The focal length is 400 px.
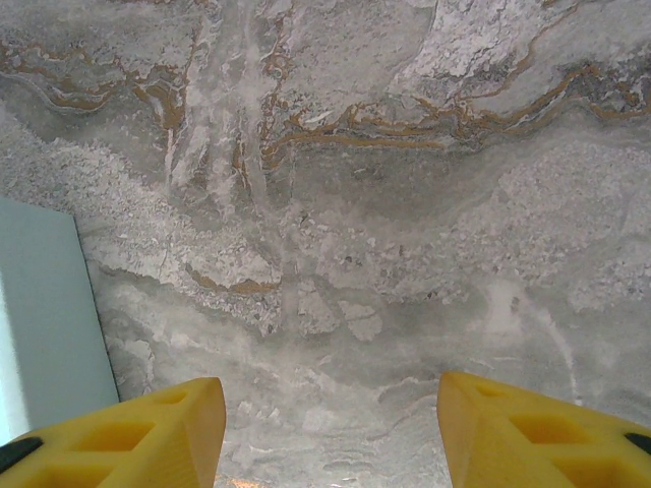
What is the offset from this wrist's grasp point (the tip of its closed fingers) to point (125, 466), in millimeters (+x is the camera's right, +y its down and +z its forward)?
(-30, -3, -36)

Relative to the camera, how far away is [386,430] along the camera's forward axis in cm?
13.4

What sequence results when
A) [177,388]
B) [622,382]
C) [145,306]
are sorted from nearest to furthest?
1. [177,388]
2. [622,382]
3. [145,306]

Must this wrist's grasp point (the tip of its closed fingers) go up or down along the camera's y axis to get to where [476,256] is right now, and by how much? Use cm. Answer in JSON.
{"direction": "up", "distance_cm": 3.1}

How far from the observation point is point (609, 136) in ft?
0.409

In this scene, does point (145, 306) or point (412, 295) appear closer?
point (412, 295)

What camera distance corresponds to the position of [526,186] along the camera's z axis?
0.129 metres

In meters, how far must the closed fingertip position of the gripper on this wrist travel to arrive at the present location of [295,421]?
0.057

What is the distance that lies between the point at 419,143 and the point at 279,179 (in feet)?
0.173

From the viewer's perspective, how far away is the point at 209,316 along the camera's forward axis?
0.153 m

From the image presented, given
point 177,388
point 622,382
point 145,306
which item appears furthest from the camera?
point 145,306

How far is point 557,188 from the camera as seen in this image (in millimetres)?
127

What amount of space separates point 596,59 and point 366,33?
77 millimetres

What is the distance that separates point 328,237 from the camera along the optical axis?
5.68 inches

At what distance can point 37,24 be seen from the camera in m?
0.186

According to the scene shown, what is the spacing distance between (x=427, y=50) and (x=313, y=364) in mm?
119

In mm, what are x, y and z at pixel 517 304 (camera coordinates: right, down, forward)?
(61, 19, 127)

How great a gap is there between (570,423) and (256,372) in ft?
0.345

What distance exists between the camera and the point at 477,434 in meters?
0.071

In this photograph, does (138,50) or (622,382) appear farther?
(138,50)

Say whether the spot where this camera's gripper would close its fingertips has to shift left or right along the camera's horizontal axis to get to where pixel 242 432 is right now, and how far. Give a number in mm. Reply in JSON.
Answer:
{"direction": "left", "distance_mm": 32}

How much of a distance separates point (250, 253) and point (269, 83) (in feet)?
0.218

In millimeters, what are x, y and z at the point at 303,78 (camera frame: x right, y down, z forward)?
(-9, -63, 151)

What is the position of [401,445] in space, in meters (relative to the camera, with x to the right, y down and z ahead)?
(0.025, 0.068, 0.132)

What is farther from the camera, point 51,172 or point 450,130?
point 51,172

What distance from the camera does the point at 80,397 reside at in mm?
143
